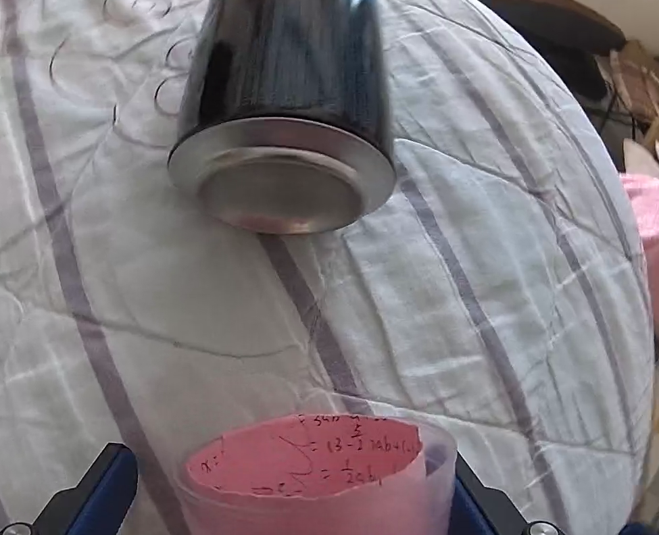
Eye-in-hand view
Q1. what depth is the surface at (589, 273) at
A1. 175 millimeters.

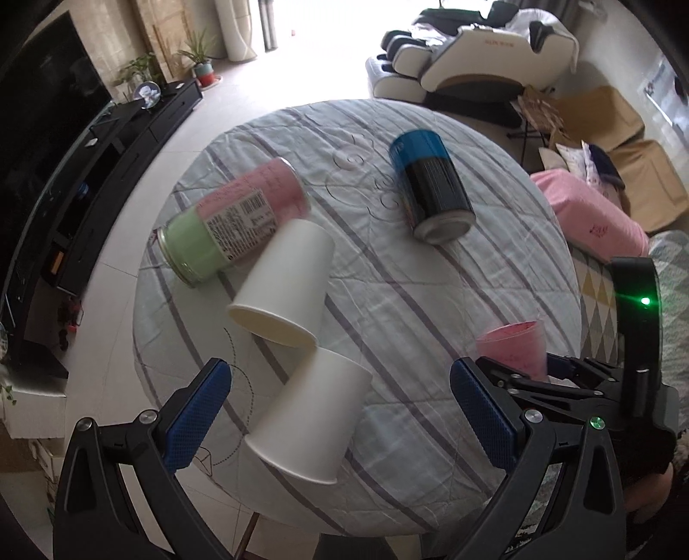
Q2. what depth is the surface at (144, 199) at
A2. 1115 millimeters.

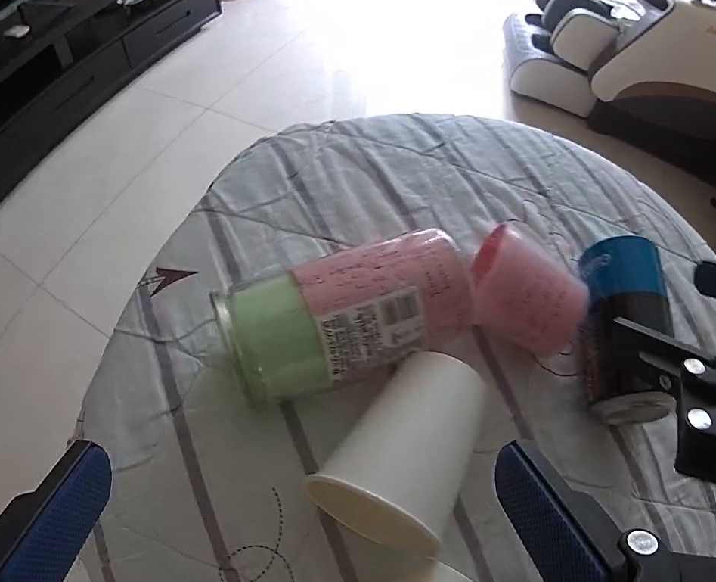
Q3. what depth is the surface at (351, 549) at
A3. 218 millimeters.

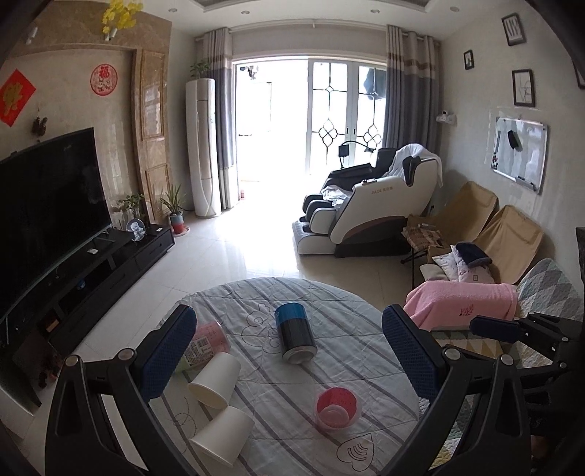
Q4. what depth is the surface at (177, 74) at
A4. 1858 millimeters.

